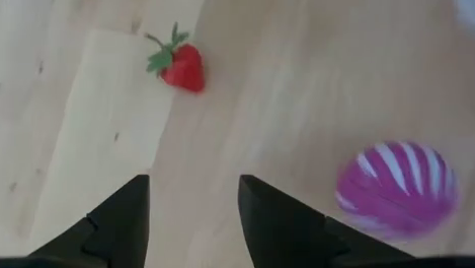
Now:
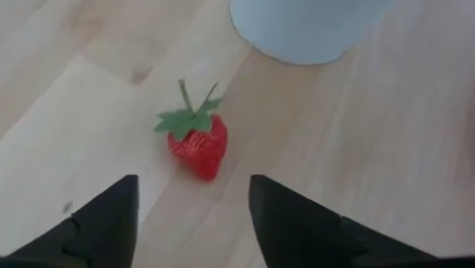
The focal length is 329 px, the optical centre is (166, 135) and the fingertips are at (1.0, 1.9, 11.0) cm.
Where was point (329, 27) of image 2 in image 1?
out of view
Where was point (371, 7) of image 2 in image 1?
out of view
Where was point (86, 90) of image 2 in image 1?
[103, 52]
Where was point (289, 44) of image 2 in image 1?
out of view
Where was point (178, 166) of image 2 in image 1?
[175, 88]
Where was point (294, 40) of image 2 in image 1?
out of view
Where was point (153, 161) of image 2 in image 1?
[158, 91]
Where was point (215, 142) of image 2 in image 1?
[188, 67]
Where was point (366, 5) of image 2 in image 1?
out of view
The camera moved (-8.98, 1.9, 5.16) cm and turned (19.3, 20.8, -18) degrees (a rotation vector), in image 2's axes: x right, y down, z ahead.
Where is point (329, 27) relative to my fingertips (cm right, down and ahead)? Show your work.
In image 1: out of view, so can't triangulate
Estimated depth ≈ 19.2 cm
Right of the camera = (x - centre x) · depth / focal length = (329 - 166) · 19.2 / 329 = 9.5 cm
Down from the camera = (y - centre y) · depth / focal length = (27 - 135) · 19.2 / 329 = -6.3 cm
From the fingertips = (right, down, depth) - fingertips = (9.5, -6.3, 19.2) - (1.0, 1.9, 11.0) = (8.5, -8.2, 8.2) cm
Between the fingers? no
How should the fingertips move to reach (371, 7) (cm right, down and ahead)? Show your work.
In image 1: out of view, so can't triangulate
Estimated depth ≈ 18.0 cm
Right of the camera = (x - centre x) · depth / focal length = (371 - 166) · 18.0 / 329 = 11.2 cm
Down from the camera = (y - centre y) · depth / focal length = (7 - 135) · 18.0 / 329 = -7.0 cm
From the fingertips = (right, down, depth) - fingertips = (11.2, -7.0, 18.0) - (1.0, 1.9, 11.0) = (10.2, -8.9, 7.0) cm
Between the fingers? no
